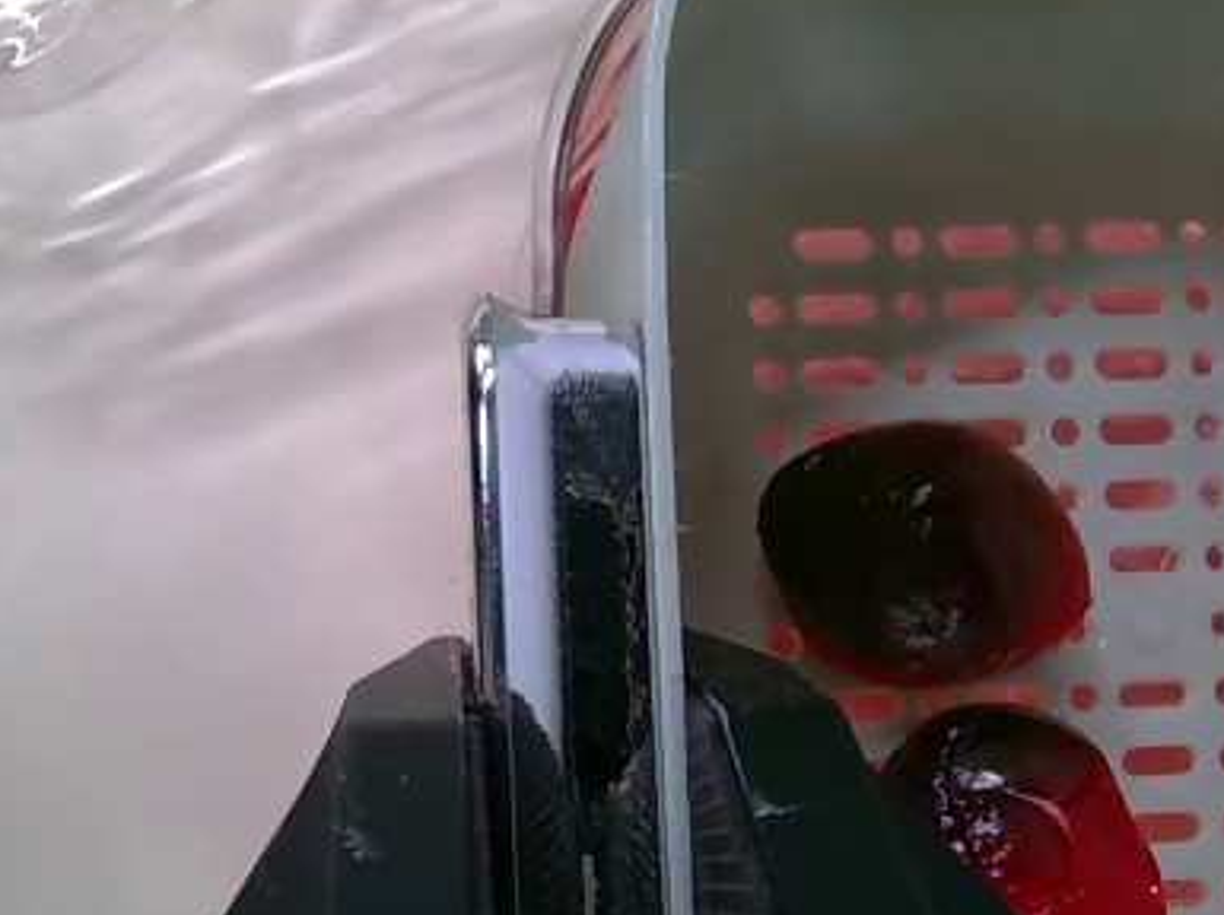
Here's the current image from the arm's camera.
Not the length, the width: how wide is the dark red cherries? Report lengths in meters.
Answer:
0.032 m or so.
Depth to the dark red cherries, please. Report lengths in meters.
Answer:
About 0.133 m from the camera.
